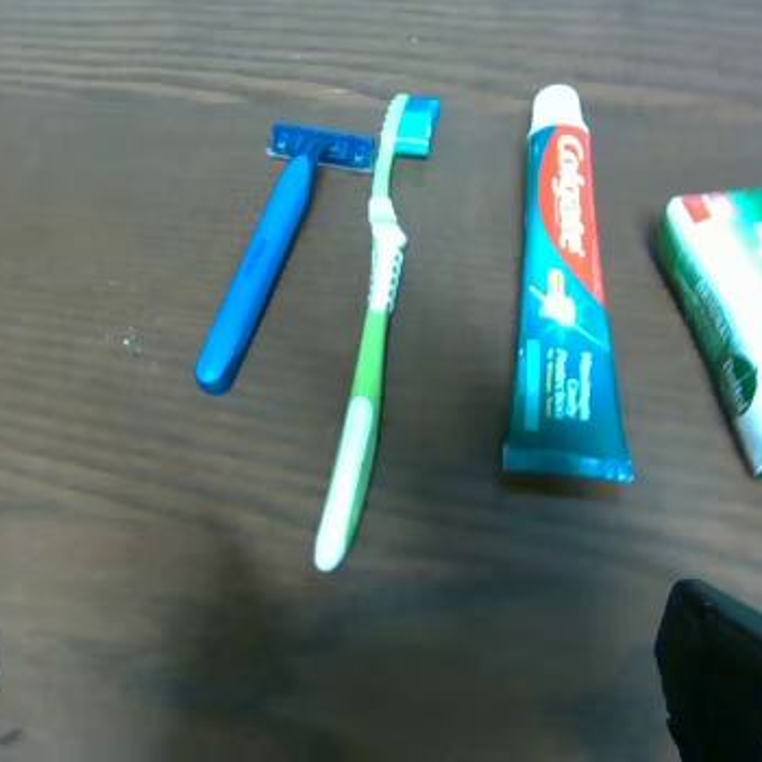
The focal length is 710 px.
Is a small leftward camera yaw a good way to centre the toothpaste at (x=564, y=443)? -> no
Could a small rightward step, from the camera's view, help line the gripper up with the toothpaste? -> yes
